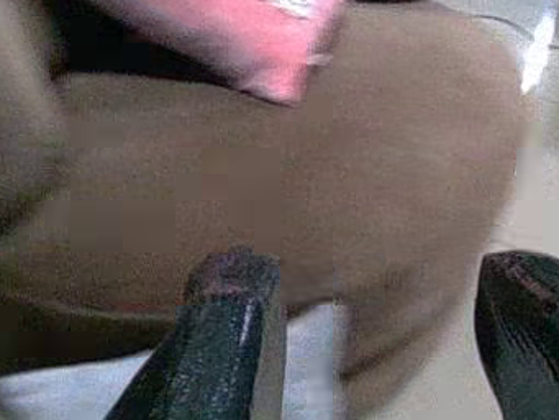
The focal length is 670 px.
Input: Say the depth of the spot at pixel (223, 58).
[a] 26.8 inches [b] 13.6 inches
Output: a
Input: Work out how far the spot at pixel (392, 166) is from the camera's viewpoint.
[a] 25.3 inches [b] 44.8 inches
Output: a
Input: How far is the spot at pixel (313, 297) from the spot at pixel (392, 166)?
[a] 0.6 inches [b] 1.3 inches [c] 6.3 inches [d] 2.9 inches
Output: c
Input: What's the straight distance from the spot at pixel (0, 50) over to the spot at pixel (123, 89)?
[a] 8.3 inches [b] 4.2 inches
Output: a
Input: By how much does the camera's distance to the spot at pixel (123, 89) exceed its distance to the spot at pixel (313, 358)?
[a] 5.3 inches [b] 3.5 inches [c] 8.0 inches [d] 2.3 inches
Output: c
